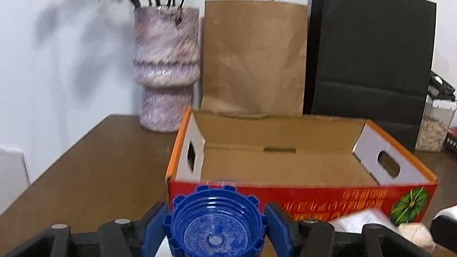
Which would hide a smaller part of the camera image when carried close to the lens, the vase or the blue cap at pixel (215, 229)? The blue cap
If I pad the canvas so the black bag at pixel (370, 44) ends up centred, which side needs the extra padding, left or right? Right
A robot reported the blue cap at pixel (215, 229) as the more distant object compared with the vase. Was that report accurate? No
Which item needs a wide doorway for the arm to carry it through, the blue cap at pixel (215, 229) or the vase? The vase
